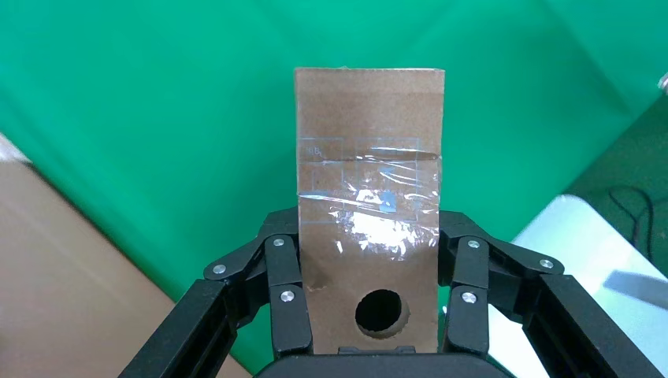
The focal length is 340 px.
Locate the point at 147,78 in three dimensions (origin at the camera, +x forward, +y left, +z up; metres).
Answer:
(0.360, 0.198, 0.122)

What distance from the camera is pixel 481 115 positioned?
16.69 inches

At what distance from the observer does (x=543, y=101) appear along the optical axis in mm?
437

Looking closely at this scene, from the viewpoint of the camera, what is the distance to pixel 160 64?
360 mm

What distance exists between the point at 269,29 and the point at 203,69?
0.09 metres

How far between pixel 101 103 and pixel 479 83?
1.405 ft

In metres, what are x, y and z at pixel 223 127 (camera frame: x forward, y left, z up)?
(0.378, 0.123, 0.073)

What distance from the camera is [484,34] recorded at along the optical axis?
0.42 metres

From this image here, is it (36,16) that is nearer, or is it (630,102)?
(36,16)

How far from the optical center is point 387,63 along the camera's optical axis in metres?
0.41

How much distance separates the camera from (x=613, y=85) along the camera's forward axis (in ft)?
1.49

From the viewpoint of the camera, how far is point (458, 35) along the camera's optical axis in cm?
41.1

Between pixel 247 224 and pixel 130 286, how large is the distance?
0.462 feet

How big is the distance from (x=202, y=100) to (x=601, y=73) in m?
0.51

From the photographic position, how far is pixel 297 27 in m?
0.38

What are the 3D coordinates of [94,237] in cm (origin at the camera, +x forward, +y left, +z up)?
(36.4, 25.7, -4.7)

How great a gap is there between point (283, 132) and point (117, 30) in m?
0.20

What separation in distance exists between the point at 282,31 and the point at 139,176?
8.77 inches

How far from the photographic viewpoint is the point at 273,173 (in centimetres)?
39.5
